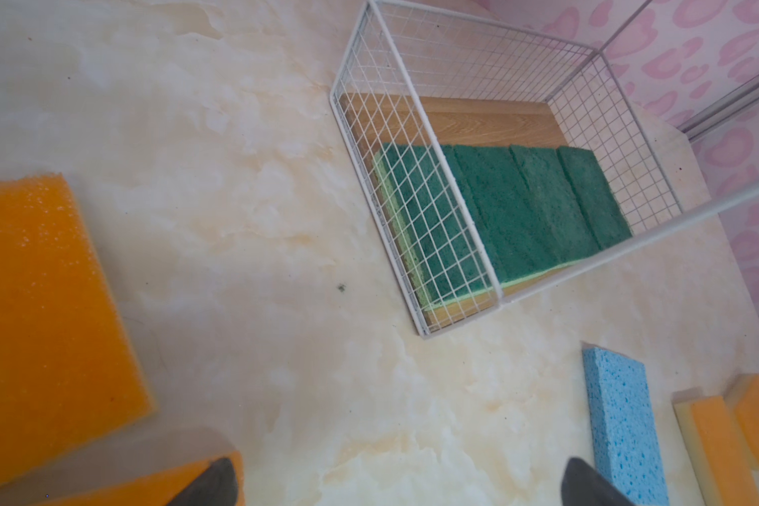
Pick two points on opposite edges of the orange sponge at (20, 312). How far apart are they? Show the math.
True span ≈ 11.4 cm
Edges: (4, 182), (39, 464)
Span in the image = √((39 − 4)² + (464 − 182)²) = 284 px
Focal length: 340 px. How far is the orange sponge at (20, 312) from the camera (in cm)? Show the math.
Distance from the camera = focal length × true span / span in the image = 340 × 11.4 / 284 = 13.6 cm
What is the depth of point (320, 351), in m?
0.210
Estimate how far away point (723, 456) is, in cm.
34.6
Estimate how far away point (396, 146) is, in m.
0.245
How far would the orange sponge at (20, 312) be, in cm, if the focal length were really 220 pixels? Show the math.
Distance from the camera = focal length × true span / span in the image = 220 × 11.4 / 284 = 8.8 cm
